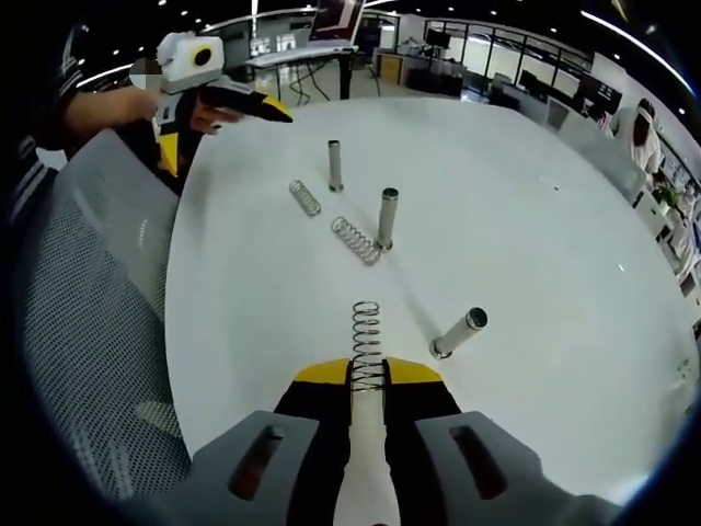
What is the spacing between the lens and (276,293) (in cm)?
17.0

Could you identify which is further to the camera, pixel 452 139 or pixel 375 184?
pixel 452 139

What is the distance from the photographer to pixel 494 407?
116mm

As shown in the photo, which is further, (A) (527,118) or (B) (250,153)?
(A) (527,118)

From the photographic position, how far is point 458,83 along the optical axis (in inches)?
132.08

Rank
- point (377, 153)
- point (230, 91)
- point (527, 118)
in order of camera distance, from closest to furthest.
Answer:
1. point (230, 91)
2. point (377, 153)
3. point (527, 118)

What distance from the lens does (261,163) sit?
29.3 cm

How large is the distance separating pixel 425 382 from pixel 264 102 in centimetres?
30.9

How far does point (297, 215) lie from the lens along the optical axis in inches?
8.83

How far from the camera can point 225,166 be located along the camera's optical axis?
0.298 m

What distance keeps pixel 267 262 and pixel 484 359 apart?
7.43 inches

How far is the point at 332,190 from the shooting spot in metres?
0.250

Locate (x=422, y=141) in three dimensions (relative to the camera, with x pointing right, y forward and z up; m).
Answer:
(0.105, 0.347, 0.200)

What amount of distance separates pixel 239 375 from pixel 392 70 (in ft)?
16.498

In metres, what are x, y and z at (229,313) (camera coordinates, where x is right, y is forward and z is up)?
(-0.101, 0.157, -0.042)

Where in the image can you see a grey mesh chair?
[100,329]

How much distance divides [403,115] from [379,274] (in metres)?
0.429

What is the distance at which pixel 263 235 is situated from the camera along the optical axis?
207mm
